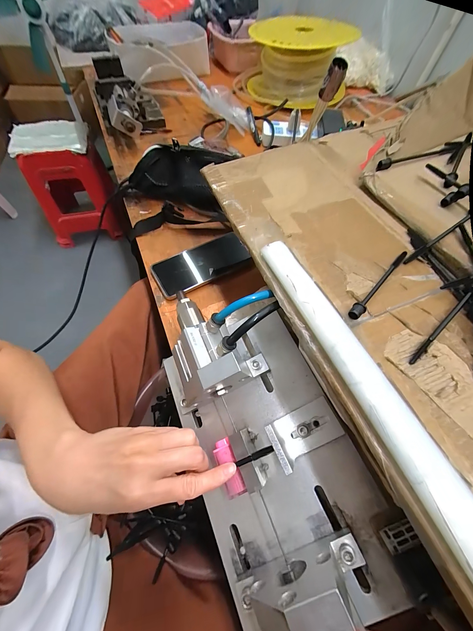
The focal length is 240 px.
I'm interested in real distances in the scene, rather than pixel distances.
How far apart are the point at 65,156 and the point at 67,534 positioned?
4.723 feet

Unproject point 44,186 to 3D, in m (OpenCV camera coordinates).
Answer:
(-0.957, -0.641, 1.200)

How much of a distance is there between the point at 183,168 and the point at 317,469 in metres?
0.514

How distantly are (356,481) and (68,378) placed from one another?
0.418 meters

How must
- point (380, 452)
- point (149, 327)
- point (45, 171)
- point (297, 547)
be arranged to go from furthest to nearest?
point (45, 171)
point (149, 327)
point (297, 547)
point (380, 452)

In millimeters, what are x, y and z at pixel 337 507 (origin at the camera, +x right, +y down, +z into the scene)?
(90, 170, 214)

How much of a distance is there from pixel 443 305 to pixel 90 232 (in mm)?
1656

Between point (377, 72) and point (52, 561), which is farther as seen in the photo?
point (377, 72)

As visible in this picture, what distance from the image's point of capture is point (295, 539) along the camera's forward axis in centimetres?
21.4

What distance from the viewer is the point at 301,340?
20.0 cm

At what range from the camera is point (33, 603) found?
0.229 meters

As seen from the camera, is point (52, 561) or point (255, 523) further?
point (52, 561)

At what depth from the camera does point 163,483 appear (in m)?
0.190

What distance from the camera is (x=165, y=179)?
1.524 ft

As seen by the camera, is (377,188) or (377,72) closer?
(377,188)

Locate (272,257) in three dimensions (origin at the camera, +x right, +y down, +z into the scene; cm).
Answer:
(3.4, -5.5, 22.8)

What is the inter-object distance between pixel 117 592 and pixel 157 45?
49.11 inches

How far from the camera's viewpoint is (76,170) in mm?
1180

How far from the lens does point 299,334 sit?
20.2 cm

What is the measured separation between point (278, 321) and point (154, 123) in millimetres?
693

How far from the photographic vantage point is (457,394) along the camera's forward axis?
173mm

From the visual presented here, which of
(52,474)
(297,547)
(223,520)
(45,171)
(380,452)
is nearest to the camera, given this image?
(380,452)

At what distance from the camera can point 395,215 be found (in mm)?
266
